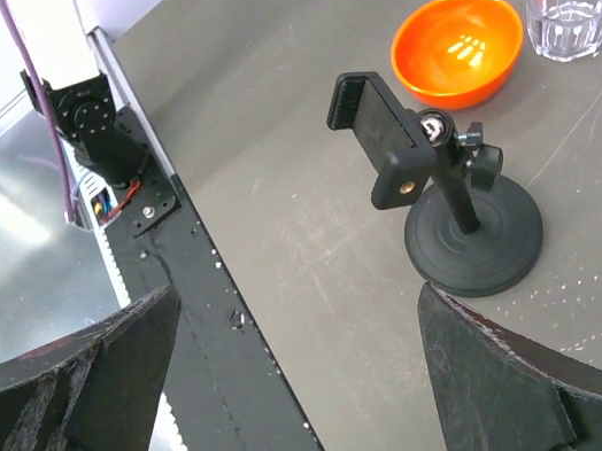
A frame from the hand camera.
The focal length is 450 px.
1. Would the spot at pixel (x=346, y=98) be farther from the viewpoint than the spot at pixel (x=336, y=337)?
Nope.
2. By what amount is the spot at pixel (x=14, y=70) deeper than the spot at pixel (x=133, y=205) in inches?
6.8 in.
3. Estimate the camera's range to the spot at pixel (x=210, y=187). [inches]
20.6 in.
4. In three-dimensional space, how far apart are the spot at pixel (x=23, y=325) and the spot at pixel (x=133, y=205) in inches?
8.1 in.
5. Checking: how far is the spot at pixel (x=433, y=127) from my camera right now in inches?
9.3 in.
